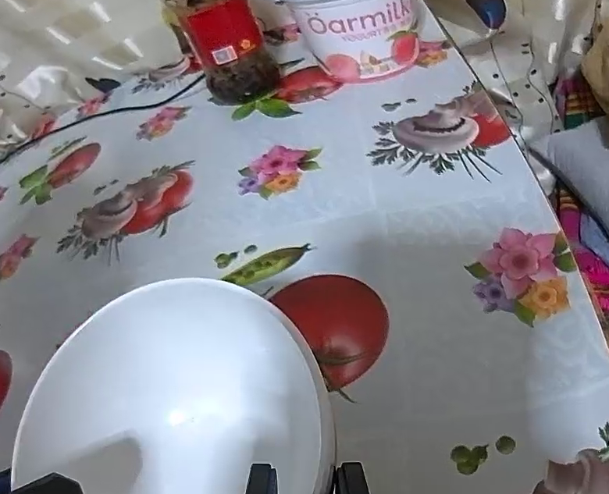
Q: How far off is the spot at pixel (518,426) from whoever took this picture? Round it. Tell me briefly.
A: Around 0.16 m.
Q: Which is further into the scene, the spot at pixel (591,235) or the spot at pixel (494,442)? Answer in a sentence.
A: It's the spot at pixel (591,235).
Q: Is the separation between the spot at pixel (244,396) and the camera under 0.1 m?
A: No
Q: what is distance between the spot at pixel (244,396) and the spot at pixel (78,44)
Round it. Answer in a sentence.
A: It comes to 0.48 m.
